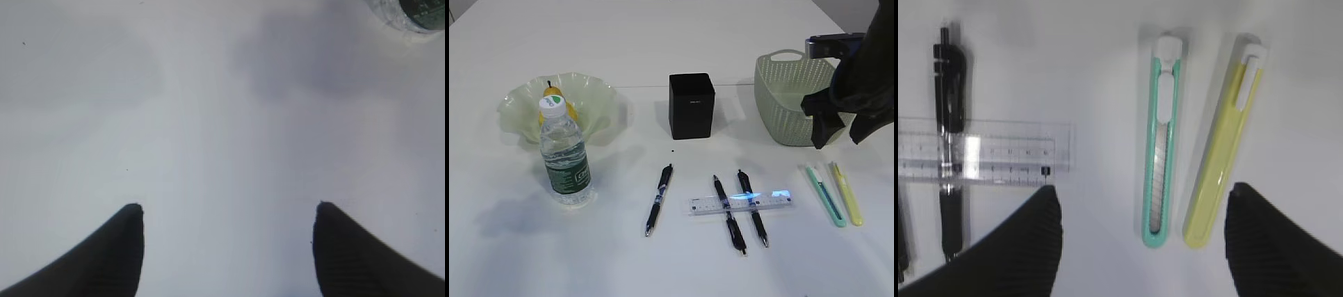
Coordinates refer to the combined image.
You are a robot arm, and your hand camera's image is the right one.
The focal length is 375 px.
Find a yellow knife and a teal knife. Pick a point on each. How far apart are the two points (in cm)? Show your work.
Yellow knife: pixel (1223, 142), depth: about 22.0 cm
Teal knife: pixel (1160, 142), depth: about 22.5 cm
Difference across the image: about 3.7 cm
Depth difference = 22.5 - 22.0 = 0.5 cm
Total distance = sqrt(difference across the image^2 + depth difference^2) = sqrt(3.7^2 + 0.5^2) = 3.7 cm
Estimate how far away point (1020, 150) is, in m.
0.22
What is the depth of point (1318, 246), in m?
0.08
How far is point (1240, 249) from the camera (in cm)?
10.4
